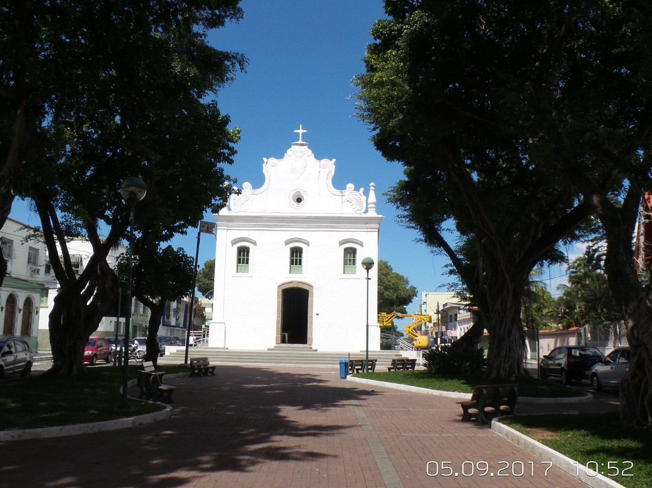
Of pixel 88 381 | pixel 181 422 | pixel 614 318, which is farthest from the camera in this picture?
pixel 614 318

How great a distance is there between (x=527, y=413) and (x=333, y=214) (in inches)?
837

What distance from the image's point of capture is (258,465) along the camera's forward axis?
6.94 m

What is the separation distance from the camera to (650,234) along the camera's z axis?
25531mm

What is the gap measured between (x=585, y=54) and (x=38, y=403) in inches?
534

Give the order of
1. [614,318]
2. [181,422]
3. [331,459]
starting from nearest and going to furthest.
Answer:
1. [331,459]
2. [181,422]
3. [614,318]

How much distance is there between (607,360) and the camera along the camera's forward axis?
58.9ft

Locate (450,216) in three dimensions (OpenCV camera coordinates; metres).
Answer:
(4.52, -1.00, 20.53)

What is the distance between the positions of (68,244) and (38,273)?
27.5 feet

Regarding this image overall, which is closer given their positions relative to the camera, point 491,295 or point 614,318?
point 491,295

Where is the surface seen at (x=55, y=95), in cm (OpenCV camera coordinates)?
(-633, -349, 1322)

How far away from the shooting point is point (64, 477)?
6.30m

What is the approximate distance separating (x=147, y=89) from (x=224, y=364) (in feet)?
57.0

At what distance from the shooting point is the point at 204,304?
70.2m

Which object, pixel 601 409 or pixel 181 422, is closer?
pixel 181 422

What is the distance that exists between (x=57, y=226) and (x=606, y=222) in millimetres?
13615

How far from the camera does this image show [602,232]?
26.6 metres

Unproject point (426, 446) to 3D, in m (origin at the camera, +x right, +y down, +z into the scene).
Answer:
(1.49, 2.99, 8.36)

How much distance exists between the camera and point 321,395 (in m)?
15.0

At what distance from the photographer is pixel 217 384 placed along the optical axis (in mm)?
17688

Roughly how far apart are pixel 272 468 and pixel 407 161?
1249cm

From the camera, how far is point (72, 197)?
54.6ft
